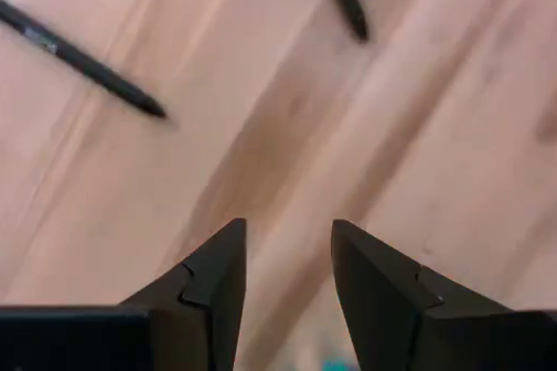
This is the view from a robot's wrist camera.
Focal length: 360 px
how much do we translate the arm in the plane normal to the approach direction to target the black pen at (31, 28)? Just 13 cm to the left and 6 cm up.
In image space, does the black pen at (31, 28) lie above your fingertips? Yes.
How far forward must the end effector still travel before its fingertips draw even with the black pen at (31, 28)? Roughly 11 cm.
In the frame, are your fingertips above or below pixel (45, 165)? In the frame, the fingertips are below pixel (45, 165).
